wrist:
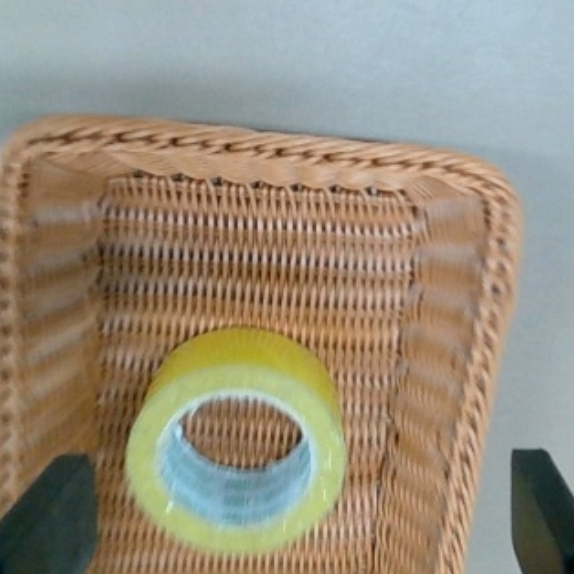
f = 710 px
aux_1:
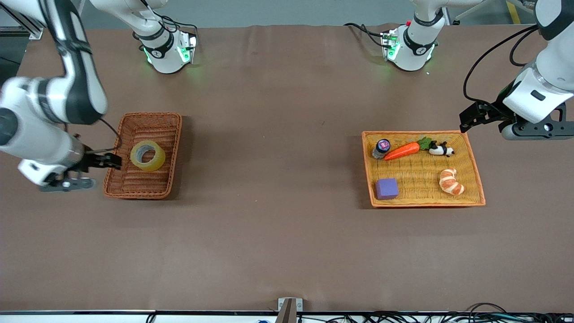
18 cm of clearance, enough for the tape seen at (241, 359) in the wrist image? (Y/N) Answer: Y.
